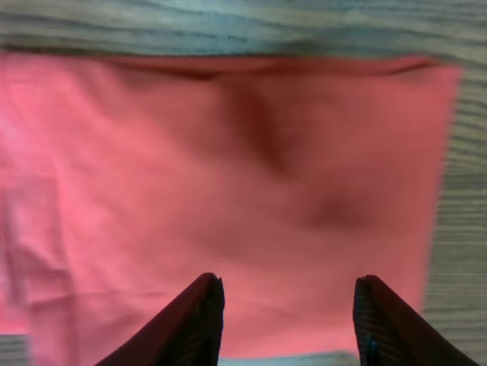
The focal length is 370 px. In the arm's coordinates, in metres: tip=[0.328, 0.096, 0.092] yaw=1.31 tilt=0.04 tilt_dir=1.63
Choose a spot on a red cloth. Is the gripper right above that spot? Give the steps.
Red cloth: pixel (128, 174)
Spot straight below the gripper: (280, 146)
Error right in the picture ≈ -0.078 m
Error up in the picture ≈ -0.016 m
Picture right, in the arm's axes = (cos(yaw), sin(yaw)) = (cos(1.31), sin(1.31)) = (0.258, 0.966)
Picture up, in the arm's axes = (-sin(yaw), cos(yaw)) = (-0.966, 0.258)
Move = error right × picture right + error up × picture up = -0.078 × (0.258, 0.966) + (-0.016) × (-0.966, 0.258) = (-0.005, -0.079) m
New position = tip + move = (0.328, 0.096) + (-0.005, -0.079) = (0.323, 0.017) m
Length of the move = √((-0.005)² + (-0.079)²) = 0.079 m
Lined up (within 0.02 m)? 0.079 ≥ 0.02, so no
